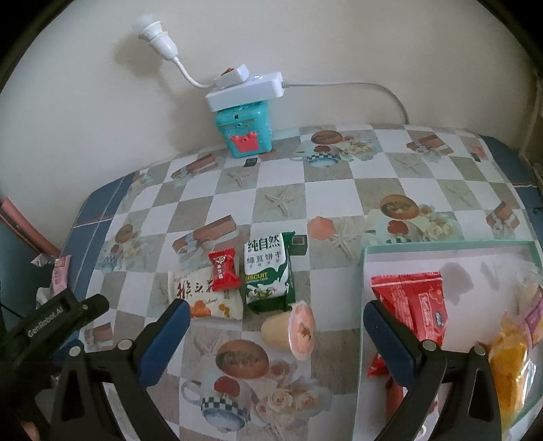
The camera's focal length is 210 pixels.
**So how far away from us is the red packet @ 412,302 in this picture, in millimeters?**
The depth is 129 millimeters.

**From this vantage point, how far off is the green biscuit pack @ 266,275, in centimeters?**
Depth: 18.6 centimeters.

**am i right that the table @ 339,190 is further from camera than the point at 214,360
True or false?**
True

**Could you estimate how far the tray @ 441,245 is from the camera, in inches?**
I'd say 6.3 inches.

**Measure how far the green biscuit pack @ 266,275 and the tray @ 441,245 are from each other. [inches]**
Approximately 6.9 inches.

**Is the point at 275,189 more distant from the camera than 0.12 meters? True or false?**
True

